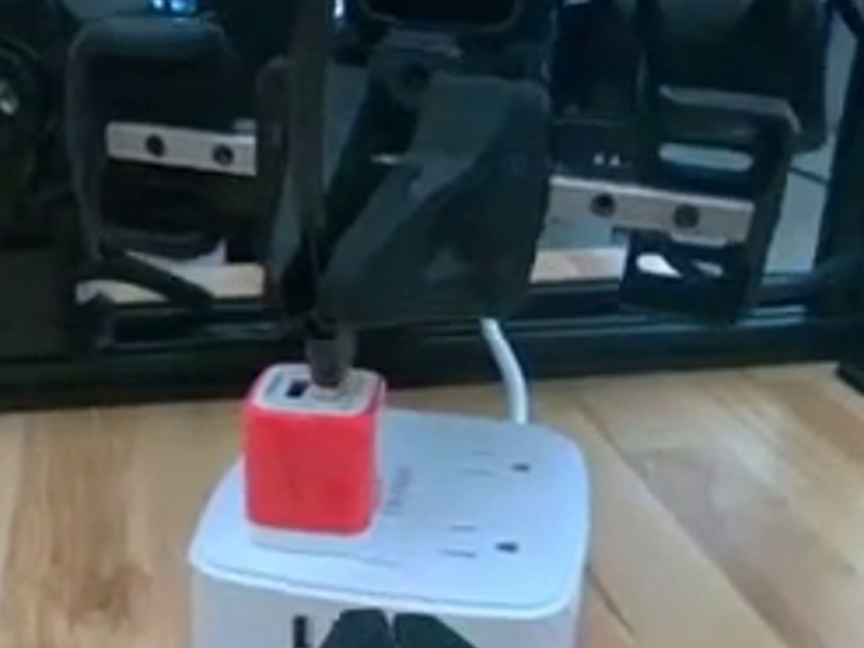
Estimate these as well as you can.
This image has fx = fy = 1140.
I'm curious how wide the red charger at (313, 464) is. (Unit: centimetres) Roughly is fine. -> 3cm
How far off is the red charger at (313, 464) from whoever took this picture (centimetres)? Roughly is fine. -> 27cm
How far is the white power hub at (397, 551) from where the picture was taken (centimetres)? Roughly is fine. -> 28cm
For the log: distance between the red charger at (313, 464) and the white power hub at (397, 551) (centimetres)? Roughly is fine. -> 3cm
